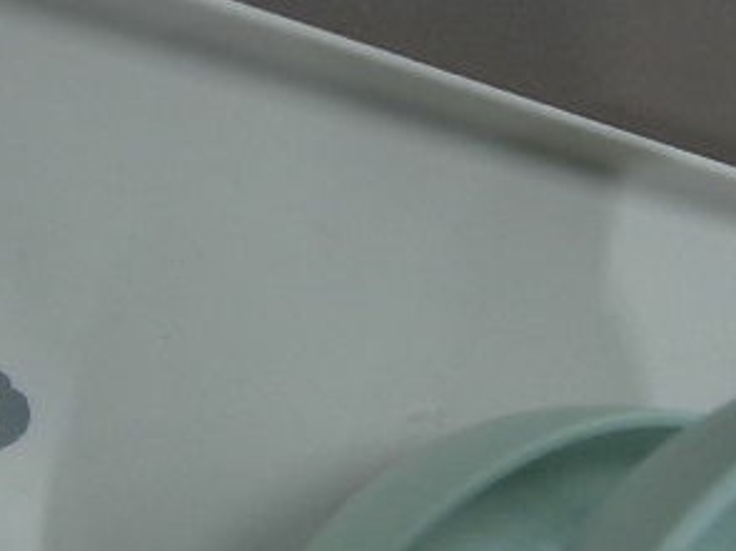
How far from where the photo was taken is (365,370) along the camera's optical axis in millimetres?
234

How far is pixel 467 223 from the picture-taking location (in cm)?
23.9

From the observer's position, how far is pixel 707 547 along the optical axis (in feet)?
0.590

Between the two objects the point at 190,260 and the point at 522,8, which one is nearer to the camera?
the point at 190,260

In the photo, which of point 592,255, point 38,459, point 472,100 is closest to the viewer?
point 38,459

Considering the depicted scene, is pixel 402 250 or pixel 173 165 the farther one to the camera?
pixel 402 250

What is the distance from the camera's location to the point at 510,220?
0.244 m

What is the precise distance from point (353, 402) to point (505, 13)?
0.086m

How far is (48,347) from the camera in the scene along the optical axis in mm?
205

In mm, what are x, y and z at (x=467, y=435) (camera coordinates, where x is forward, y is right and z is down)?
(241, 21, 33)

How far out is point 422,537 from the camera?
0.704 ft

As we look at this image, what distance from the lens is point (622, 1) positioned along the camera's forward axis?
0.824ft

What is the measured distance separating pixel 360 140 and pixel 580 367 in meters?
0.075

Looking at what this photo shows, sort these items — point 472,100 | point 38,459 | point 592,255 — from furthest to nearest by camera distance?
1. point 592,255
2. point 472,100
3. point 38,459

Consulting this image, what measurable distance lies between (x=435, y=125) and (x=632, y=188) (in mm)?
53

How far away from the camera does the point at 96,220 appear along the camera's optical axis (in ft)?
0.673

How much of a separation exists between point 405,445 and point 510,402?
26 mm

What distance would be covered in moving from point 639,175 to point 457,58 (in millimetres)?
52

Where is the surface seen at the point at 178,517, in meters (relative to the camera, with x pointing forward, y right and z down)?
(0.220, -0.035, 0.045)

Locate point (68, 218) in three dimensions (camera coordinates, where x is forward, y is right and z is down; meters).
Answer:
(0.203, -0.052, -0.010)

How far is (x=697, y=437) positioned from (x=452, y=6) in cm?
10.6

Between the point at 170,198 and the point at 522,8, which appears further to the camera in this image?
the point at 522,8

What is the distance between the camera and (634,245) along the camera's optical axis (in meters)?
0.260
